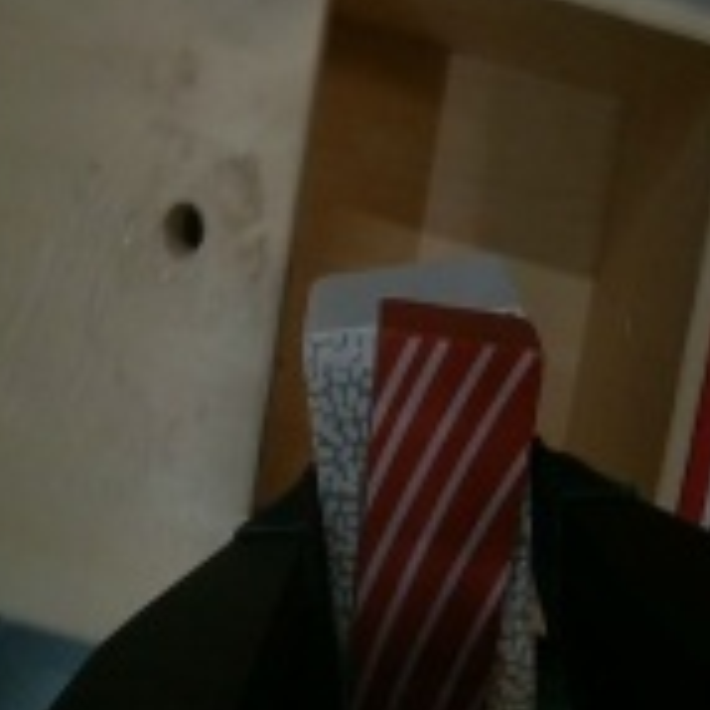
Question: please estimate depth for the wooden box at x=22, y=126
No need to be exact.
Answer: 0.20 m.

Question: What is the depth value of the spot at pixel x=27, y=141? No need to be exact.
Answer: 0.20 m.

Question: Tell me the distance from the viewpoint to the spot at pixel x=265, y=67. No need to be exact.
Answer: 0.19 m.

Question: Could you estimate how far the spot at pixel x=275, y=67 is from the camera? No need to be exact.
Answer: 0.19 m.

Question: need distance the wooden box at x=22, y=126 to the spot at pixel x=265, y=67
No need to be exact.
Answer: 0.06 m.

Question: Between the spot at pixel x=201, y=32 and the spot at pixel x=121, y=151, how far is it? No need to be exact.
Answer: 0.03 m.

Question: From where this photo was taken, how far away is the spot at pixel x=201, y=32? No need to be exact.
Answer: 0.19 m.

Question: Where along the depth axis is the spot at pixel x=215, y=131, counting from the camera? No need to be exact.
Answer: 0.19 m.

